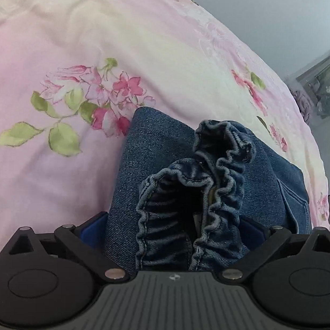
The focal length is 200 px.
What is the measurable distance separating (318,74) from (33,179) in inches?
90.40

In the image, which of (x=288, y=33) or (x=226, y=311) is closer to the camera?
(x=226, y=311)

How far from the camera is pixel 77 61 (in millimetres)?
157

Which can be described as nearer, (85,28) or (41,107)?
(41,107)

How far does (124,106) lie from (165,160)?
0.220 feet

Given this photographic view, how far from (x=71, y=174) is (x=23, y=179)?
34 millimetres

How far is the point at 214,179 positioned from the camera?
0.383ft

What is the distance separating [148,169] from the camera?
0.454 ft

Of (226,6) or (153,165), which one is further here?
(226,6)

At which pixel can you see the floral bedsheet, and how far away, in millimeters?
(40,70), 132 millimeters

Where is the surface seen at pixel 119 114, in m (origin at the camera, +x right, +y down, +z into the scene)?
(-0.039, -0.043, 0.166)

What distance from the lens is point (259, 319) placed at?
0.037 metres

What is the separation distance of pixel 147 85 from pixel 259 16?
1.611 metres

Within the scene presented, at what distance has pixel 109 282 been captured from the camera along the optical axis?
56 mm

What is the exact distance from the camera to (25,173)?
0.105 meters

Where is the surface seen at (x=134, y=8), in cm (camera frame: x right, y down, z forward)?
(-5.5, -26.9, 26.3)

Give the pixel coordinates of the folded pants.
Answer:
(266, 161)

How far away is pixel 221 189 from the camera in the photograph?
11.1cm

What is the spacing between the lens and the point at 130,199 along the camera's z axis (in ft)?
0.404
